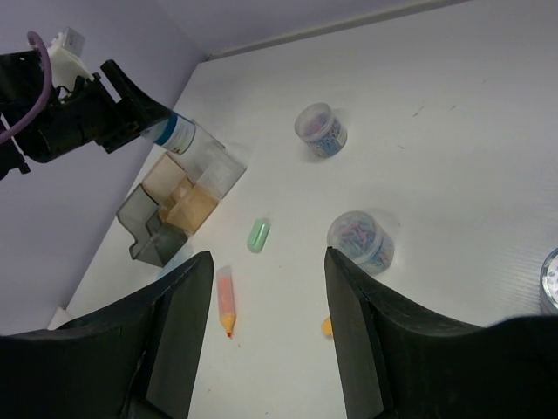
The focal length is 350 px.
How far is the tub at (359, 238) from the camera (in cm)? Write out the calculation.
Actual span ≈ 7.5 cm
Edges: (334, 220), (392, 260)
Apparent span = √((392 − 334)² + (260 − 220)²) = 70 px
Distance from the camera = focal length × actual span / apparent span = 350 × 7.5 / 70 = 37.5 cm
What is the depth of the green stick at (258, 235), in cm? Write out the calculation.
Actual span ≈ 5.4 cm
Edges: (252, 252), (265, 217)
Apparent span = √((265 − 252)² + (252 − 217)²) = 37 px
Distance from the camera = focal length × actual span / apparent span = 350 × 5.4 / 37 = 51.1 cm
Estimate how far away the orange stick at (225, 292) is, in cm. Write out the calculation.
Actual span ≈ 10.5 cm
Edges: (223, 268), (230, 337)
Apparent span = √((230 − 223)² + (337 − 268)²) = 69 px
Distance from the camera = focal length × actual span / apparent span = 350 × 10.5 / 69 = 53.3 cm
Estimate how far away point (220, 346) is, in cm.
46.8
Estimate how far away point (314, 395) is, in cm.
36.6
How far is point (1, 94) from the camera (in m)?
0.368
